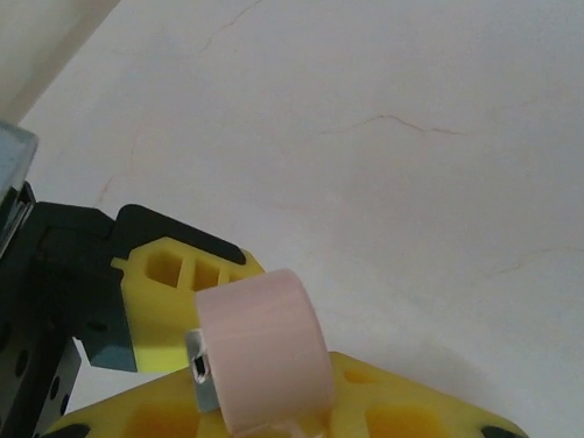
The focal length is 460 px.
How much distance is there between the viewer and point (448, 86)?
1.227ft

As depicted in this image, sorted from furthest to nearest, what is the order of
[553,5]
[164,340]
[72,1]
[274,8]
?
[72,1] → [274,8] → [553,5] → [164,340]

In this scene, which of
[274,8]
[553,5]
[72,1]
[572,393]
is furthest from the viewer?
[72,1]

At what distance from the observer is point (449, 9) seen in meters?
0.401

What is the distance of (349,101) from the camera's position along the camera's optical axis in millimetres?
401

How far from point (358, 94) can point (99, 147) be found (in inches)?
11.11

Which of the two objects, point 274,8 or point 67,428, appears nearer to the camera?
point 67,428

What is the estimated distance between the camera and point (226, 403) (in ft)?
0.205

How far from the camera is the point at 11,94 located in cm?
59.0

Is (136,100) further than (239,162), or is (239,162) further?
(136,100)

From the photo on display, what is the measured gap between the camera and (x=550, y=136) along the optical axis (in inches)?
13.06

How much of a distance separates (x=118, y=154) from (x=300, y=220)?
224 mm

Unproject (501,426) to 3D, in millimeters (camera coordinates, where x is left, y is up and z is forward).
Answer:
(-30, -29, 65)

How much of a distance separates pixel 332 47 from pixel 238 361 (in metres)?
0.413

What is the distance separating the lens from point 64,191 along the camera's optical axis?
480 millimetres

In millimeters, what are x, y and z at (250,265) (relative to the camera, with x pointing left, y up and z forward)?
(13, -14, 138)

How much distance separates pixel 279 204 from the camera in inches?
15.17

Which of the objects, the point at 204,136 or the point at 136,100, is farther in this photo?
the point at 136,100

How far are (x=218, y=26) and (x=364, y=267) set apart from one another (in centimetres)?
32.1

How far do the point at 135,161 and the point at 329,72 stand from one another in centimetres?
21.1

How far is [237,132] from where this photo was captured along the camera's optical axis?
43.0cm

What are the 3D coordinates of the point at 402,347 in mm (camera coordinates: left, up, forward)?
(-74, -87, 312)

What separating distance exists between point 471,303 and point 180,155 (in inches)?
11.44
